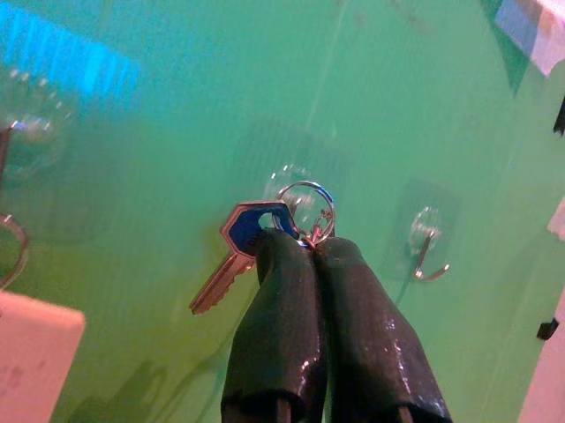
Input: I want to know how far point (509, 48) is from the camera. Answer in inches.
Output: Looks like 8.4 inches.
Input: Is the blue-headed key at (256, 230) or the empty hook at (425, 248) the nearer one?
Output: Pretty sure it's the blue-headed key.
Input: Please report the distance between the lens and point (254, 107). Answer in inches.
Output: Maybe 5.2 inches.
